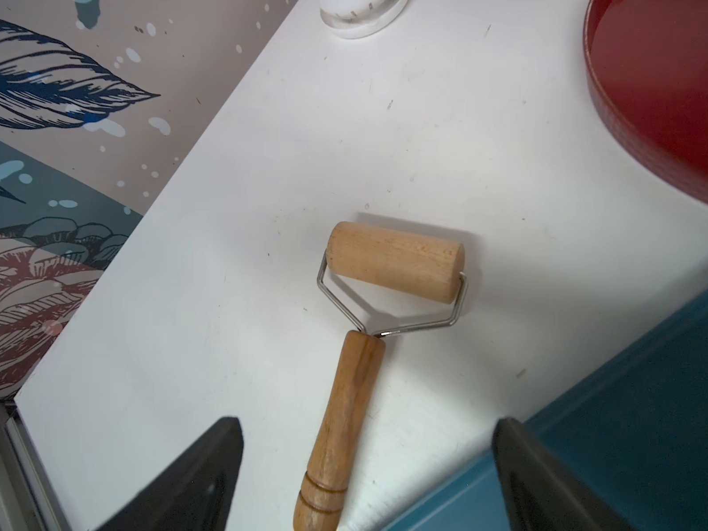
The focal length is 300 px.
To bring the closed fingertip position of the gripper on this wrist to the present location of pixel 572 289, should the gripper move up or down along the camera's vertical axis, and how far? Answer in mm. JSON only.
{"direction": "up", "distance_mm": 35}

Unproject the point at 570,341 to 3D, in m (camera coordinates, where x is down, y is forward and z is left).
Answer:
(0.043, 0.178, -0.133)

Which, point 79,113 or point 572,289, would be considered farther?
point 79,113

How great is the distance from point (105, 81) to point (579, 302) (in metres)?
0.520

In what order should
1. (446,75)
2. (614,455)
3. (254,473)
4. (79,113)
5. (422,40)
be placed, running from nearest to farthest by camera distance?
1. (614,455)
2. (254,473)
3. (446,75)
4. (422,40)
5. (79,113)

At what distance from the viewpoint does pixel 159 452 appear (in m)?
0.258

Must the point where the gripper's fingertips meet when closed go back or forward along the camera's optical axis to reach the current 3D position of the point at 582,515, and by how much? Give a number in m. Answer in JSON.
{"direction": "back", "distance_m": 0.035}

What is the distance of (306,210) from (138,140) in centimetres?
28.6

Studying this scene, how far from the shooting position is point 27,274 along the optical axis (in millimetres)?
369

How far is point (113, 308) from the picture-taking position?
0.342m

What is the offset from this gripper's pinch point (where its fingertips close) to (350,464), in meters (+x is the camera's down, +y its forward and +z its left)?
(0.067, 0.094, 0.007)

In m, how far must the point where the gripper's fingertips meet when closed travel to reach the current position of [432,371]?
0.119

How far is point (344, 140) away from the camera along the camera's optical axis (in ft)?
0.996

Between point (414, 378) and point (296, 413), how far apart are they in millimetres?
93

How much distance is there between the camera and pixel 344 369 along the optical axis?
19.7cm

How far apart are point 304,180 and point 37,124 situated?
11.67 inches

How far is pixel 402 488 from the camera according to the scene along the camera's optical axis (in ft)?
0.611

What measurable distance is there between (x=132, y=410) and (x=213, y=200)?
0.678 ft

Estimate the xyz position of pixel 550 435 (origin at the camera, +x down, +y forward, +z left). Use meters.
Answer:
(0.089, 0.163, -0.110)

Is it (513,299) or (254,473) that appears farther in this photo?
(254,473)

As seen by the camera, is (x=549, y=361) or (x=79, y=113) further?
(x=79, y=113)

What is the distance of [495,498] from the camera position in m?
0.163

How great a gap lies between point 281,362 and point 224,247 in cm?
13.5

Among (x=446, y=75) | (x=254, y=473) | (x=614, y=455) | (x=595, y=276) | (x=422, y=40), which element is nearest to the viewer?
(x=614, y=455)

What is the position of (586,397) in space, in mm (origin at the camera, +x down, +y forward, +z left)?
(69, 163, -131)

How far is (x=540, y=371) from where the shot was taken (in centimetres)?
17.8

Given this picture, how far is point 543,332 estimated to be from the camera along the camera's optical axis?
18.5 centimetres
